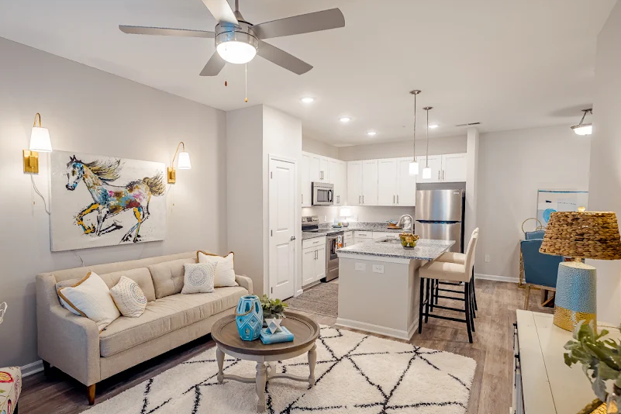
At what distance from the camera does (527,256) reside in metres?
4.58

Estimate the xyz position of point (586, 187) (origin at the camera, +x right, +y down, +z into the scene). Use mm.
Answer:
(4234, -279, 5742)

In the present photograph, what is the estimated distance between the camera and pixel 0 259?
2.43 metres

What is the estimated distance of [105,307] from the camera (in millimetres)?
2487

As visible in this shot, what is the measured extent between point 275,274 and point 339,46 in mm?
2934

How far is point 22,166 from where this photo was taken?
2581mm

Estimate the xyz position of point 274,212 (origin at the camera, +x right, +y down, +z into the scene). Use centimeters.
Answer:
(-52, 9, 461)

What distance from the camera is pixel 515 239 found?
20.1 ft

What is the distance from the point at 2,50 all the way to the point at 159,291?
2367mm

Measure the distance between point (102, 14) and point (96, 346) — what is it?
228cm

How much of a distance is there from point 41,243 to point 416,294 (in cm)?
368

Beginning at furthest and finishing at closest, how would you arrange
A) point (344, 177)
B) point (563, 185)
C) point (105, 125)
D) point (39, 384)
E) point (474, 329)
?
point (344, 177) → point (563, 185) → point (474, 329) → point (105, 125) → point (39, 384)

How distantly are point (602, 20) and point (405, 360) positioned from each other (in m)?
2.91

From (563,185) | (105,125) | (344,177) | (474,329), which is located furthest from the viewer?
(344,177)

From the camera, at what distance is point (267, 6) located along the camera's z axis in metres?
2.29

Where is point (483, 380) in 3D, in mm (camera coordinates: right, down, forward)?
(1356, 1385, 2774)

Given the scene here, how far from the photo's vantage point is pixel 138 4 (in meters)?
2.17

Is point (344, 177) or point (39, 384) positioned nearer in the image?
point (39, 384)

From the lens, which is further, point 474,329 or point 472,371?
point 474,329

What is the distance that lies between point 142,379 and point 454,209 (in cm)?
535

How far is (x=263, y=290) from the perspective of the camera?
4.41 meters

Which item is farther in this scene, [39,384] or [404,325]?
[404,325]

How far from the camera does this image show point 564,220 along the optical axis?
1.72m
